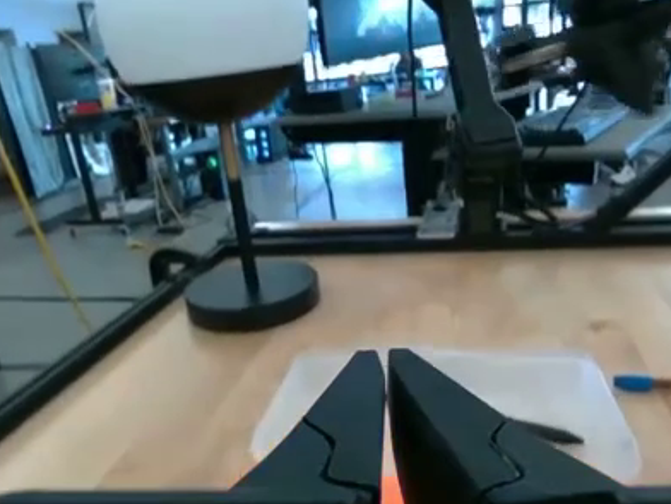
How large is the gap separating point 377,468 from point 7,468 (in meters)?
0.448

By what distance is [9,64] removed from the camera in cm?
477.4

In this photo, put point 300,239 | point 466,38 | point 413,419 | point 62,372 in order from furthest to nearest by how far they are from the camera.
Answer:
point 300,239 > point 466,38 > point 62,372 > point 413,419

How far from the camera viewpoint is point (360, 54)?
131.3 centimetres

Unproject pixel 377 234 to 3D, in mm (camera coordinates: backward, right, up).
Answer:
(-823, 61, 26)

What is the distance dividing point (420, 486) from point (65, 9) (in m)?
6.144

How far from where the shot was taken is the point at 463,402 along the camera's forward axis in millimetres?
81

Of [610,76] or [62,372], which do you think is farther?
[62,372]

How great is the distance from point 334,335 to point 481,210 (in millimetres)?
300

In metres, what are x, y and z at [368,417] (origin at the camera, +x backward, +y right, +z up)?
(-0.075, 0.005, -0.023)

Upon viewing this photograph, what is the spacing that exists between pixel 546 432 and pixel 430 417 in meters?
0.331

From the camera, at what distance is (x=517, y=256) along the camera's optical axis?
716 millimetres

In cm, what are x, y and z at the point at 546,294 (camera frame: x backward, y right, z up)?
(-59.8, 22.7, -4.5)

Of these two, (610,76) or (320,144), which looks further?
(320,144)

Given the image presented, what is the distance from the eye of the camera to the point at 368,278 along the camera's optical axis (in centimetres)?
70.2

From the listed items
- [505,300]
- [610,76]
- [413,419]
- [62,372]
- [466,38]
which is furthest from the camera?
[466,38]

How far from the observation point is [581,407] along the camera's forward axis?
0.394 meters

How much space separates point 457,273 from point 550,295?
0.409 feet

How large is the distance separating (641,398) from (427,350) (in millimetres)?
177

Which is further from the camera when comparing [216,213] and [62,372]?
[216,213]

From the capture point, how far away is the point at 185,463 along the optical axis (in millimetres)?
391

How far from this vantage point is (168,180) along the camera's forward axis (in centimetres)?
437.9

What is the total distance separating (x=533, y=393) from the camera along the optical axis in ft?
1.363
